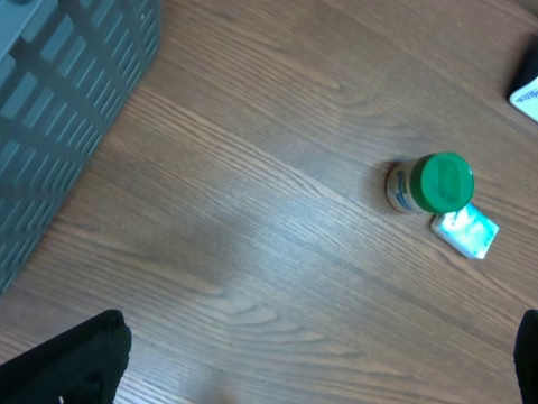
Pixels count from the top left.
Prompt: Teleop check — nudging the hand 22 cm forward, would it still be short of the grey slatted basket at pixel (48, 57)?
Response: Nope

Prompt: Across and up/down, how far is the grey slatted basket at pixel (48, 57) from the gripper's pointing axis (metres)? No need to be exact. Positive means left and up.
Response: +0.14, +0.06

